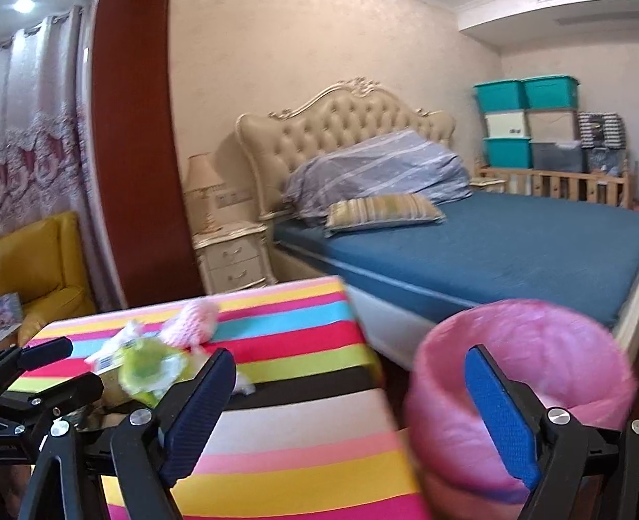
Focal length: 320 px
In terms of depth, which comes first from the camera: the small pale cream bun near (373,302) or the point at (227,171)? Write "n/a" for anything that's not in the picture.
n/a
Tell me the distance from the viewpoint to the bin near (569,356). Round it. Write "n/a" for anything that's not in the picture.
0.29 metres
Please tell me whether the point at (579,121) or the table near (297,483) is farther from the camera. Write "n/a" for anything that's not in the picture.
the point at (579,121)
